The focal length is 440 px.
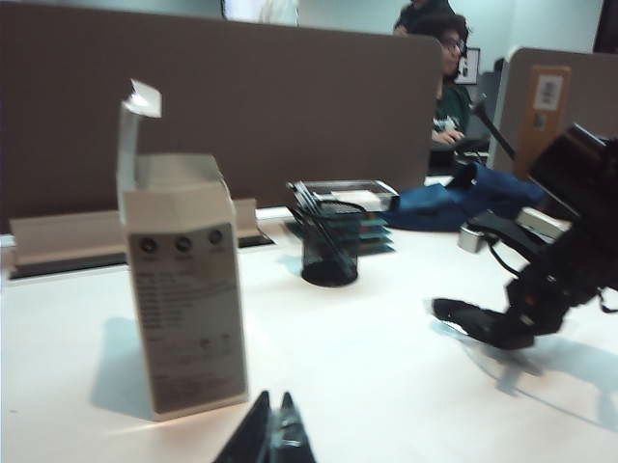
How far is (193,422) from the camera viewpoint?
353mm

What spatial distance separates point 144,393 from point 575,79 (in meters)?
1.130

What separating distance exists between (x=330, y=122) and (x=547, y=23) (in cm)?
544.3

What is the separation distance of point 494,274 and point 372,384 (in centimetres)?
33.4

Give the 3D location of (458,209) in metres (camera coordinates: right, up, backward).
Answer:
(0.258, 0.042, -0.804)

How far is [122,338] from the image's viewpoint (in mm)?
460

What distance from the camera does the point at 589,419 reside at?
0.373 metres

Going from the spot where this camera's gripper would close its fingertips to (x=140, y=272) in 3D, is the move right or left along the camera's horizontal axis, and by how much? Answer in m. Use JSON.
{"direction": "left", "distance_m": 0.114}

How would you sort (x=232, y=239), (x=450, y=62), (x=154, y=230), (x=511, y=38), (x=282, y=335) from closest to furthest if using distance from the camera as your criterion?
(x=154, y=230) → (x=232, y=239) → (x=282, y=335) → (x=450, y=62) → (x=511, y=38)

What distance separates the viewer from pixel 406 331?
49.3cm

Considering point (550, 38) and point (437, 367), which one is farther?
point (550, 38)

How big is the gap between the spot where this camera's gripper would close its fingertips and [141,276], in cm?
24.0

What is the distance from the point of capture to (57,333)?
1.525ft

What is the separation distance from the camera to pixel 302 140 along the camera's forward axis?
825 millimetres

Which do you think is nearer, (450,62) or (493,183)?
(493,183)

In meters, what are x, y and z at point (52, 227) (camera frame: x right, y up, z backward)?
(-0.395, 0.008, -0.657)

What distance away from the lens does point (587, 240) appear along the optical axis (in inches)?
15.13

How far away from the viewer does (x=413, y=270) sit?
651mm

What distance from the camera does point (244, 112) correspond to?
76.0 centimetres

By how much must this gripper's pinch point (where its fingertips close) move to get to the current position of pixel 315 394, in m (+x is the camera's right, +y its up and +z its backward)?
(0.007, -0.106, -0.295)

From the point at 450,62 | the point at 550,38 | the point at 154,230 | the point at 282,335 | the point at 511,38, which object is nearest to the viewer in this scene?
the point at 154,230

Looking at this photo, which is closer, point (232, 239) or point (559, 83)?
point (232, 239)

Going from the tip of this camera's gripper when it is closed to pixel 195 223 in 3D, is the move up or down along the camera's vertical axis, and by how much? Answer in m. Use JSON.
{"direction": "up", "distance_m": 0.044}

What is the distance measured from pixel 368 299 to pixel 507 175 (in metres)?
0.446

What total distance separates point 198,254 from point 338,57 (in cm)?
60.7

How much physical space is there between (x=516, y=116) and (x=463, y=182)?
0.964 feet

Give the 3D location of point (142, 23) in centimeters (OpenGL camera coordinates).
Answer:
(-25.8, 30.9, -65.0)
